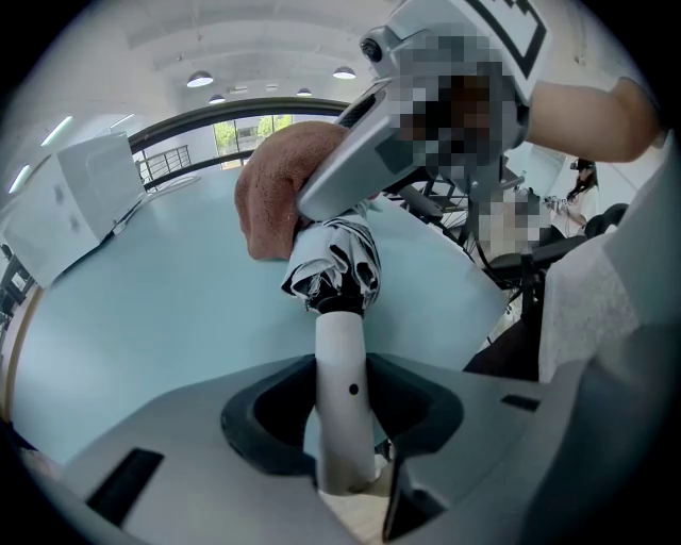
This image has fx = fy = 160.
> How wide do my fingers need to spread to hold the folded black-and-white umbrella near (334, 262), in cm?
Around 5.9 cm.
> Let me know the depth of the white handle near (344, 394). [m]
Around 0.077 m.
